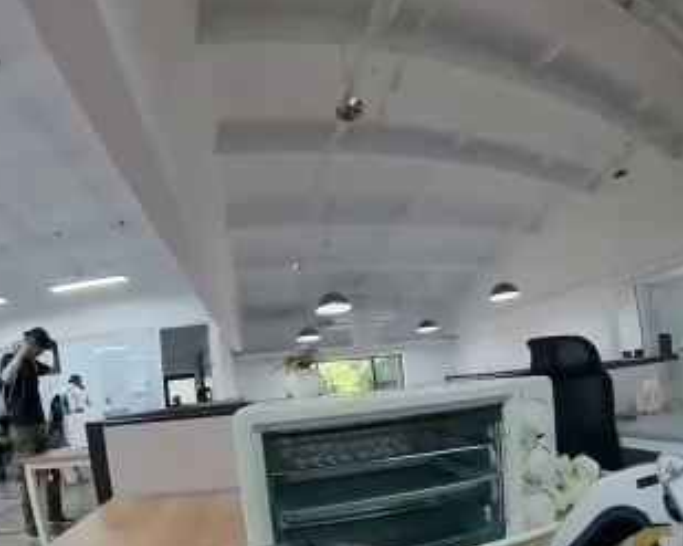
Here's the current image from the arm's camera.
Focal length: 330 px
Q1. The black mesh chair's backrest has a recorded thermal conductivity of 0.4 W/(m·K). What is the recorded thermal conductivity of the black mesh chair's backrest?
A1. The recorded thermal conductivity of the chair's backrest is 0.4 W/(m·K).

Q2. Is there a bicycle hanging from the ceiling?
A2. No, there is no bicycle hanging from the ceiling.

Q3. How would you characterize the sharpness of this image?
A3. The image is somewhat soft and lacks fine detail.

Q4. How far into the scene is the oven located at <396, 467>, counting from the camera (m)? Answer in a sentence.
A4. That's 0.36 m.

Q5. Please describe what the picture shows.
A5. The picture shows a white countertop oven with a glass door on a wooden surface in an open office, with a black mesh chair behind it, pendant lamps overhead and people standing in the background on the left.

